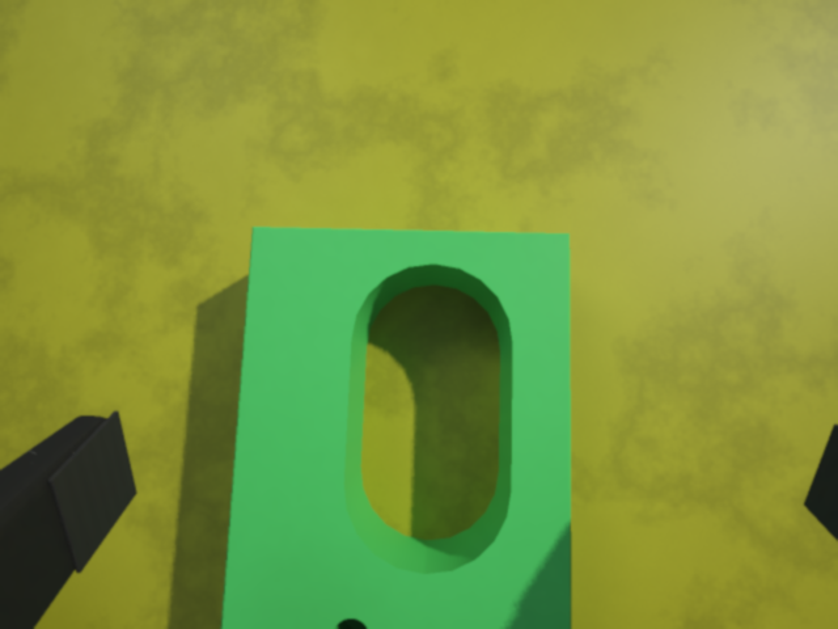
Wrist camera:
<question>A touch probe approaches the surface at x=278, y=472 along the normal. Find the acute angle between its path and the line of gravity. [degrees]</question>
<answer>0 degrees.</answer>
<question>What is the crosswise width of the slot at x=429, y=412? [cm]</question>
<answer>3.7 cm.</answer>
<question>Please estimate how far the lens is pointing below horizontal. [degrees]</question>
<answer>82 degrees.</answer>
